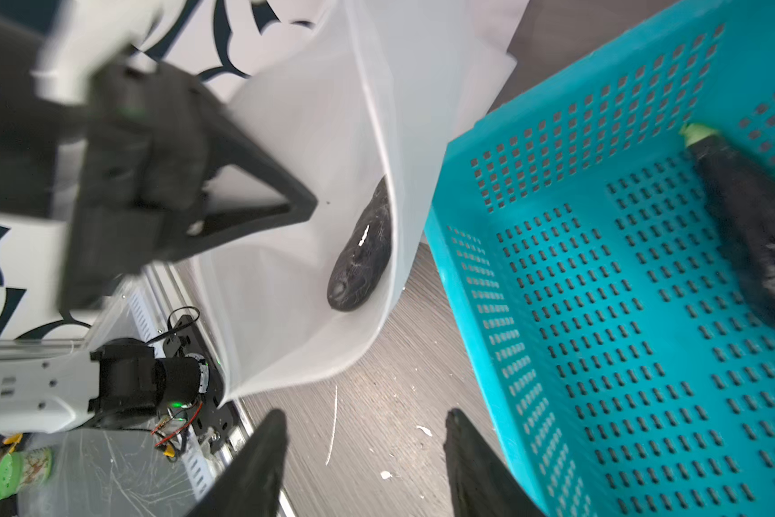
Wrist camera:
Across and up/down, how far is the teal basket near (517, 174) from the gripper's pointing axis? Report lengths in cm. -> 12.3 cm to the right; 2.7 cm up
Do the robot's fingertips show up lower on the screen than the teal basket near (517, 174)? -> yes
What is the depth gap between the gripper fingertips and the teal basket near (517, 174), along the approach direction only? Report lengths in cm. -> 19.9 cm
